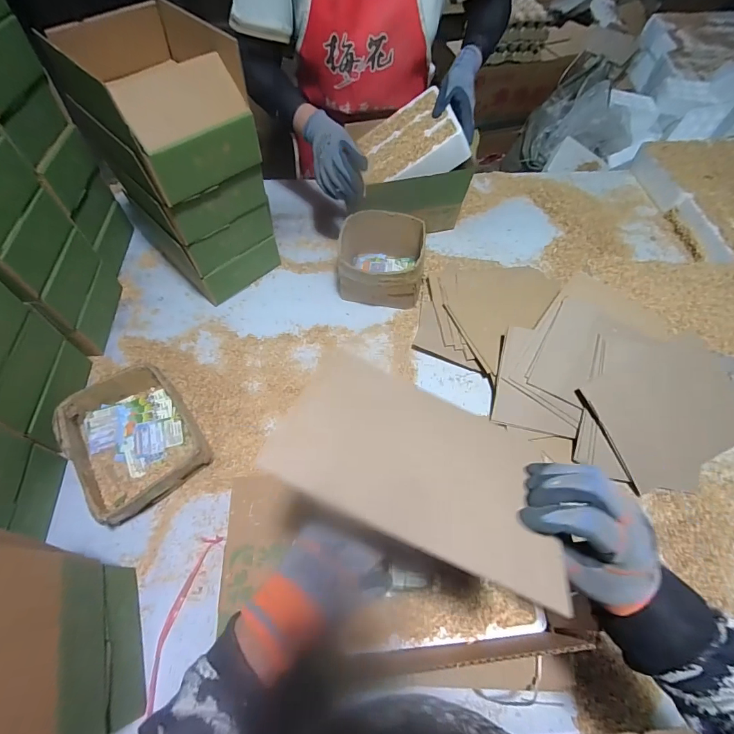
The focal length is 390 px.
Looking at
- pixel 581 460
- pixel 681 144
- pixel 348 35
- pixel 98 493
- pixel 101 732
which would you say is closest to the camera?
pixel 101 732

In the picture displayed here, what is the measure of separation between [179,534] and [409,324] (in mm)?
589

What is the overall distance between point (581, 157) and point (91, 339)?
1.987 meters

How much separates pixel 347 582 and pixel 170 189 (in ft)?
2.038

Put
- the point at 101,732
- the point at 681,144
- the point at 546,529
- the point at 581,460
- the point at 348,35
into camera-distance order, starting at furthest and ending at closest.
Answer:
the point at 681,144 → the point at 348,35 → the point at 581,460 → the point at 101,732 → the point at 546,529

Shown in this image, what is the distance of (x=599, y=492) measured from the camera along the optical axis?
29.7cm

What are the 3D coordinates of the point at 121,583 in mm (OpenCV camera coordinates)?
(-359, 318, 574)

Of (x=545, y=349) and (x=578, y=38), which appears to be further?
(x=578, y=38)

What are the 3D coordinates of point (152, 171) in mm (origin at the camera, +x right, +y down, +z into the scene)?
(-330, -301, 603)

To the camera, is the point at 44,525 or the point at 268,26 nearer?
the point at 44,525

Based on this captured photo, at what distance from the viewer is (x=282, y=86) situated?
88.9 centimetres

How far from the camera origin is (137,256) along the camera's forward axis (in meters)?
0.961

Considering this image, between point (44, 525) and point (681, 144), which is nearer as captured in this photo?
point (44, 525)

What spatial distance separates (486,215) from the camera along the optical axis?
1048 millimetres

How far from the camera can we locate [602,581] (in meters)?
0.308

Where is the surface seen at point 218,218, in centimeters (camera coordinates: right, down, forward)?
(-28.4, -28.3, 74.8)

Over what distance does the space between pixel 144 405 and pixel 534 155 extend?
1926 mm

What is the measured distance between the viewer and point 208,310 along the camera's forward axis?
0.890 m

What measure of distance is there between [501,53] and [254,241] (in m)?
1.769

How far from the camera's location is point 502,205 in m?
1.061

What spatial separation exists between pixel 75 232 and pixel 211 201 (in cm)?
30.0

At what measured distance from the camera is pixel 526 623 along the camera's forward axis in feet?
1.497

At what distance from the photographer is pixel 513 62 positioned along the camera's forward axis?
73.16 inches
